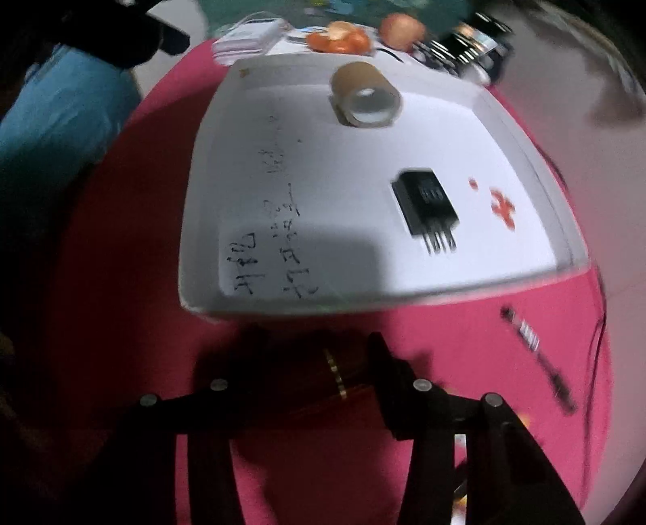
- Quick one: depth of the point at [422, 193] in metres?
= 0.139
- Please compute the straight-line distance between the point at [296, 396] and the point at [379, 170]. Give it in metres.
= 0.158
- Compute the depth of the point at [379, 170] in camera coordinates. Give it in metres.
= 0.171
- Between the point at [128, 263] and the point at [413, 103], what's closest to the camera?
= point at [128, 263]
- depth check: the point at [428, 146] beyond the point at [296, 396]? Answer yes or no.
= yes
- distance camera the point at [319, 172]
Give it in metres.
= 0.166
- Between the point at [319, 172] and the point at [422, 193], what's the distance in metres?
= 0.073
